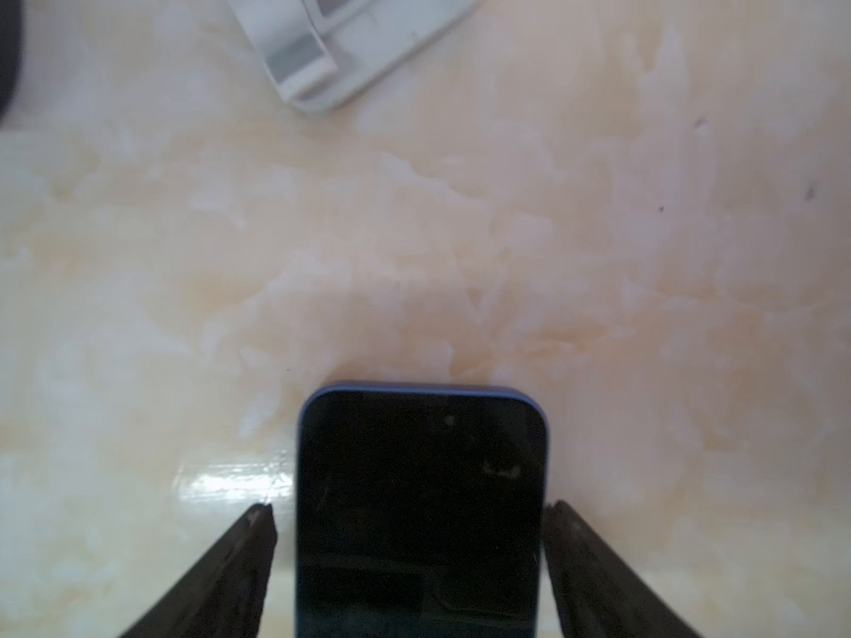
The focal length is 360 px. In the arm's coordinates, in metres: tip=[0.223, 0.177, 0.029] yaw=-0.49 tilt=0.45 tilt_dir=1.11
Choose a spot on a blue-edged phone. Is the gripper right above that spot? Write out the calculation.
Blue-edged phone: pixel (420, 481)
Going straight down, the gripper lands at: (407, 512)
Gap right in the picture ≈ 0.003 m
Gap up in the picture ≈ 0.009 m
Picture right, in the arm's axes = (cos(yaw), sin(yaw)) = (cos(-0.49), sin(-0.49)) = (0.882, -0.471)
Picture up, in the arm's axes = (-sin(yaw), cos(yaw)) = (0.471, 0.882)
Move = gap right · picture right + gap up · picture up = 0.003 · (0.882, -0.471) + 0.009 · (0.471, 0.882) = (0.007, 0.007) m
Target = tip + move = (0.223, 0.177) + (0.007, 0.007) = (0.230, 0.184) m
Distance to move = √(0.007² + 0.007²) = 0.010 m
Lined up (within 0.02 m)? 0.010 < 0.02, so yes
